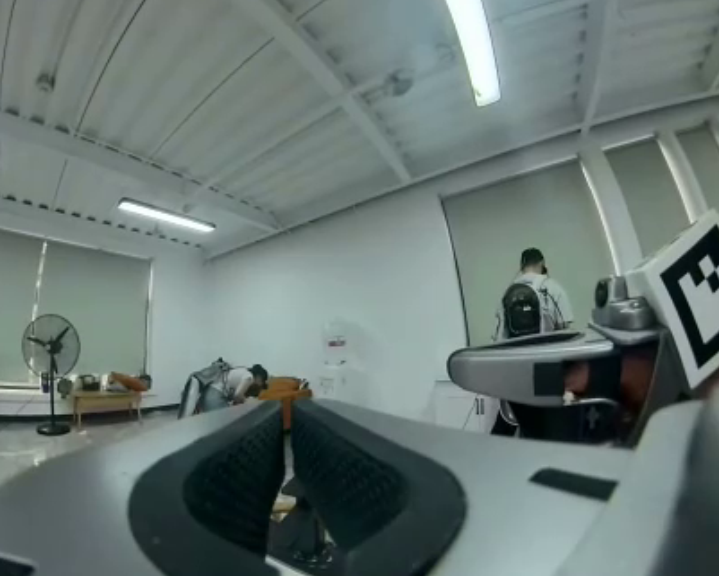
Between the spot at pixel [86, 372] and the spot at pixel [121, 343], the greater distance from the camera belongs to the spot at pixel [121, 343].
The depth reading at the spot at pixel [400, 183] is 2.80 m.
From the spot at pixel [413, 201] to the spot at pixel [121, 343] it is 4.28 m.
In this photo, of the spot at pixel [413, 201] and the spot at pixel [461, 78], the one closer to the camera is the spot at pixel [461, 78].
